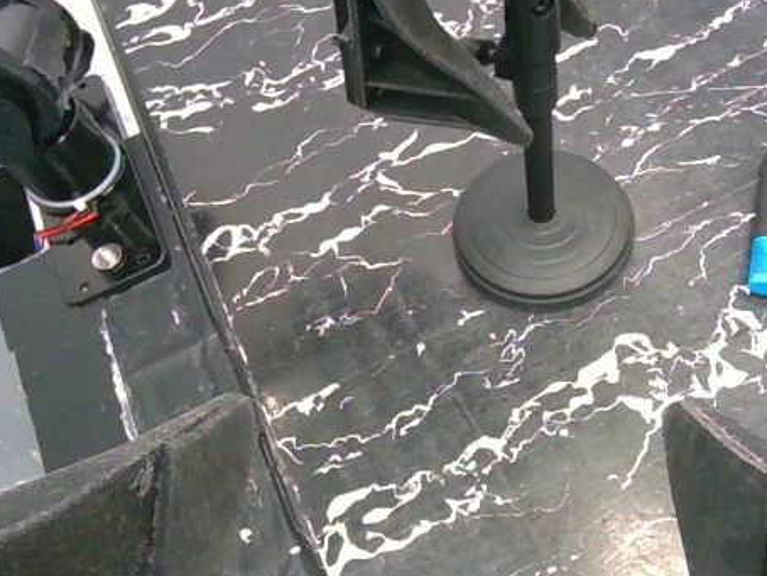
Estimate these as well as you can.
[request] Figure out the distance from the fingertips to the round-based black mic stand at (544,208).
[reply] The fingertips are 294mm from the round-based black mic stand at (544,208).
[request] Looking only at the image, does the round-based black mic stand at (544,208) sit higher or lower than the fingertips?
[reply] In the image, the round-based black mic stand at (544,208) appears higher than the fingertips.
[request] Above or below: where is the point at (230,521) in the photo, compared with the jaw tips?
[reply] In the photo, the point at (230,521) is below the jaw tips.
